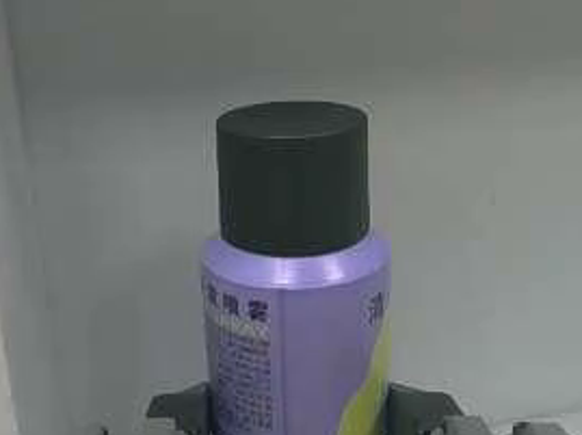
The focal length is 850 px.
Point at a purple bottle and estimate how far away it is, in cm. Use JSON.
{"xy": [293, 260], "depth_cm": 17.8}
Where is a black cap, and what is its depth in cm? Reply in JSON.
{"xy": [293, 156], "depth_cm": 17.2}
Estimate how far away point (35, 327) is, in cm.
21.2
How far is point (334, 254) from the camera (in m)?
0.180
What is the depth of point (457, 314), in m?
0.282
